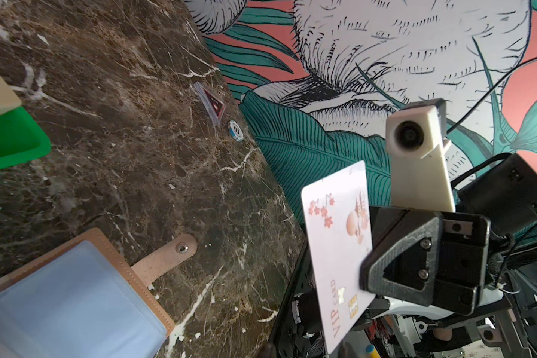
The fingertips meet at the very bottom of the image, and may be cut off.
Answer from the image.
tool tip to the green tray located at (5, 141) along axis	9.8 centimeters
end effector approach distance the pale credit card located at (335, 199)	5.1 centimeters
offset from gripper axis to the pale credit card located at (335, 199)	right 1.7 centimeters, then up 3.7 centimeters
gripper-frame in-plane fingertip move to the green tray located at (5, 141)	left 18.2 centimeters, then up 5.4 centimeters
